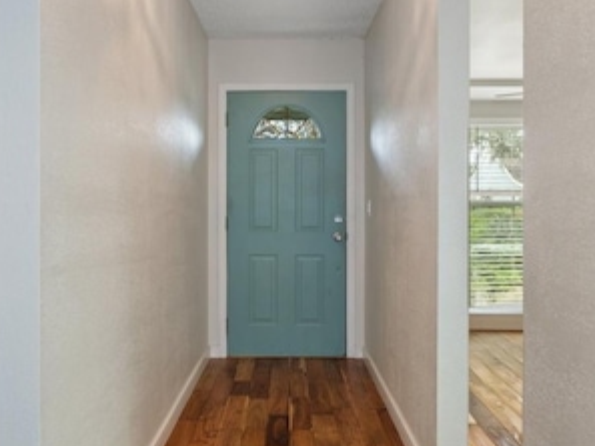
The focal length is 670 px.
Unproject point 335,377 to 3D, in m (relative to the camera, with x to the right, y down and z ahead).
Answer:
(0.25, 1.02, 4.42)

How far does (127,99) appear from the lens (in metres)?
2.44

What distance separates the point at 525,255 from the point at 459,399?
108cm

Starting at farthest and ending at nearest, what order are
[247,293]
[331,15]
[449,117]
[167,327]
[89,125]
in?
1. [247,293]
2. [331,15]
3. [167,327]
4. [449,117]
5. [89,125]

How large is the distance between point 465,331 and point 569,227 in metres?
1.23

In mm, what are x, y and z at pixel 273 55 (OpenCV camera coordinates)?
(-177, -1235, 4919)

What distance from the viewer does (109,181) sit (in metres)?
2.19

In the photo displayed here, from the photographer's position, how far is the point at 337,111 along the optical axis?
4938mm

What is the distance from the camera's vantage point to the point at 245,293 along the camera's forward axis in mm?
4978

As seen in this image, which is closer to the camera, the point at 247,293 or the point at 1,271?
the point at 1,271

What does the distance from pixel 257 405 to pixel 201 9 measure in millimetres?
2415

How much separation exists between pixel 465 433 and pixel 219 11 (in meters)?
2.92

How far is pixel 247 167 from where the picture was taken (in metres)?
4.97

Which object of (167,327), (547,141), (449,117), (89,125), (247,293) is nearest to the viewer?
(547,141)

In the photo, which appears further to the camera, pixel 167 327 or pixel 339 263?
pixel 339 263

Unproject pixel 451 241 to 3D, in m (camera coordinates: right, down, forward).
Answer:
(0.57, 0.07, 2.49)

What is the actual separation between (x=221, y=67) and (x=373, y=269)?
6.14 ft

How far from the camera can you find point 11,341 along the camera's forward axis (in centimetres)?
157

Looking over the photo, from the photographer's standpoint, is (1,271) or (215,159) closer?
(1,271)

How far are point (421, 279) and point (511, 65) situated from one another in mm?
3296

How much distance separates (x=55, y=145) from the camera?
1.68m

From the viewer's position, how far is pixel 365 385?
4.22 m

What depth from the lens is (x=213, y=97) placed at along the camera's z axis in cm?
491
